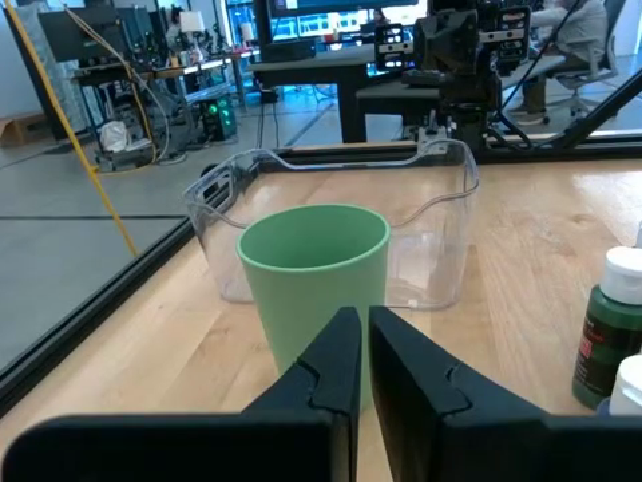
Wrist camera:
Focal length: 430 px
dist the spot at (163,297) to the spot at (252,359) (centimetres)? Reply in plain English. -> That's roughly 14.6cm.
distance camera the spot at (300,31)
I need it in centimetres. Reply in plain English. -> Roughly 128.7cm from the viewpoint.
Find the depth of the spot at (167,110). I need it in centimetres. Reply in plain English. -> About 475.2cm.
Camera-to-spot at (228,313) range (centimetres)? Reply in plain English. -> It's about 40.1cm away.
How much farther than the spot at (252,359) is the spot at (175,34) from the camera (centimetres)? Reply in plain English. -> 450.0cm, approximately.
